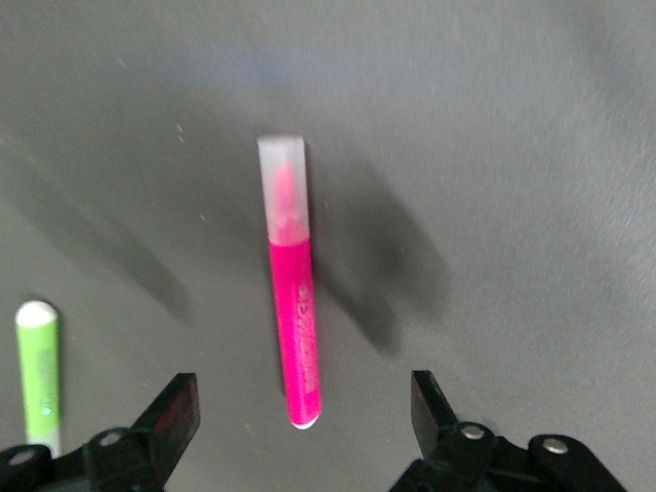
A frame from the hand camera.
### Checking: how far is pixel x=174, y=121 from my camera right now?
14.3 centimetres

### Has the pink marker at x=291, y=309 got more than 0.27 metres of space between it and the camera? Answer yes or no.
no

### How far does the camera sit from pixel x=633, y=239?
12.8 centimetres

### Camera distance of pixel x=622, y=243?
12.9 centimetres

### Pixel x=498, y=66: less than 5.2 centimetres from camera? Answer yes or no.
no

